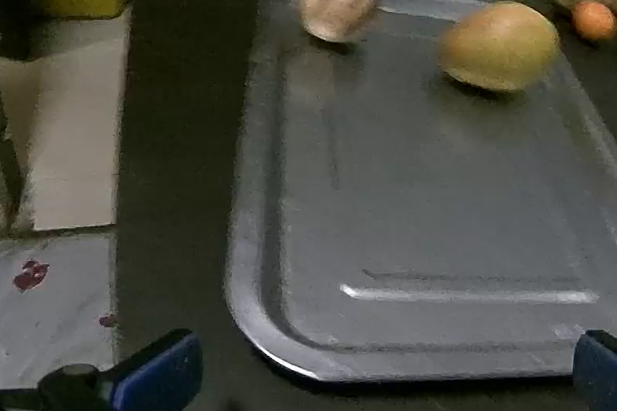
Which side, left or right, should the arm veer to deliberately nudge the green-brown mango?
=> right
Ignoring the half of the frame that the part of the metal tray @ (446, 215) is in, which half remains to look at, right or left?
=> left
